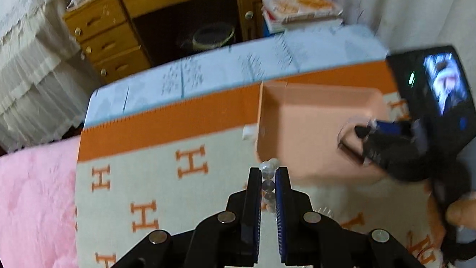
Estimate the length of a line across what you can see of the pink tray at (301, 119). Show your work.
True size ≈ 13.5 cm
Edges: (318, 185), (325, 85)
Size in the image = √((325 - 318)² + (185 - 85)²) = 100 px
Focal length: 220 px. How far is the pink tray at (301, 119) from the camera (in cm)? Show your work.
Distance from the camera = focal length × true size / size in the image = 220 × 13.5 / 100 = 29.7 cm
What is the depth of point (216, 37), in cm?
111.7
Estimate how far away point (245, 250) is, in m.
0.07
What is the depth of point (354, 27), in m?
0.45
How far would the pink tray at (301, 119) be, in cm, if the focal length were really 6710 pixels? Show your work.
Distance from the camera = focal length × true size / size in the image = 6710 × 13.5 / 100 = 905.9 cm
